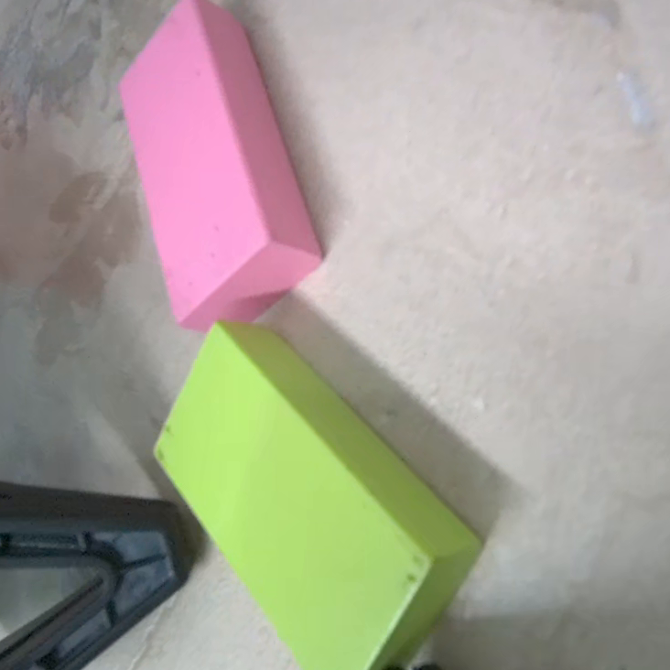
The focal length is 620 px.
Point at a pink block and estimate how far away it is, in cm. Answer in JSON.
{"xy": [237, 245], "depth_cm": 11.2}
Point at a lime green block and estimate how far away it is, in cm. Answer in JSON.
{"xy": [347, 551], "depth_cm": 9.2}
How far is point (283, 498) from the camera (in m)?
0.101
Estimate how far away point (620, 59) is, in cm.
9.2
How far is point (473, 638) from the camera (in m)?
0.096
